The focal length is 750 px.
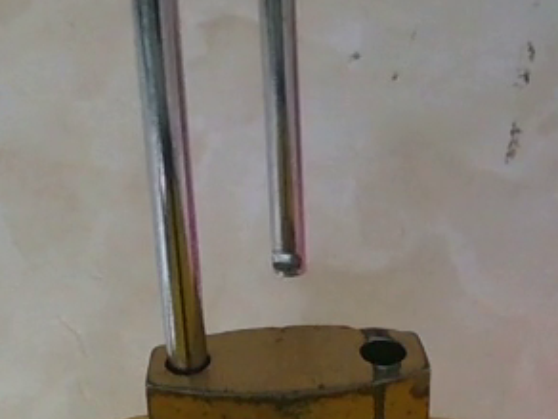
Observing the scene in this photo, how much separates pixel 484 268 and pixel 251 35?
2.46 inches

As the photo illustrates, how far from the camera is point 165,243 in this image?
8.7cm

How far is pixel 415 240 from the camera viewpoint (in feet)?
0.47

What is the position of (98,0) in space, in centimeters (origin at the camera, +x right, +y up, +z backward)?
(-3.3, 3.9, -13.6)

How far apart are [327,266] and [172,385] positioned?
6.4cm

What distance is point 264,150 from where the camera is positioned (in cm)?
14.1

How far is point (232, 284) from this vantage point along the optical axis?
145 mm

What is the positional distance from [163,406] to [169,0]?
0.148 ft

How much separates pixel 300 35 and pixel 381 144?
25mm

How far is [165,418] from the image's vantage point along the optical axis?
83 millimetres

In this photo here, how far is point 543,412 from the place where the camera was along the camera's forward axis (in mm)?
149

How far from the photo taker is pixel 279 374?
0.09 meters

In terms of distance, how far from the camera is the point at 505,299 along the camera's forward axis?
5.71 inches

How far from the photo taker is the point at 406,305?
14.5 cm

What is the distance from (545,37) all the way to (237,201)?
0.07 m

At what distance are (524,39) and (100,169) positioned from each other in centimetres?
8.3

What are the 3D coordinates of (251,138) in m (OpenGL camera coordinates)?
(-0.005, 0.013, -0.140)

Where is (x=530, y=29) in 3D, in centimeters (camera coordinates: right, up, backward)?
(4.6, 3.3, -13.7)
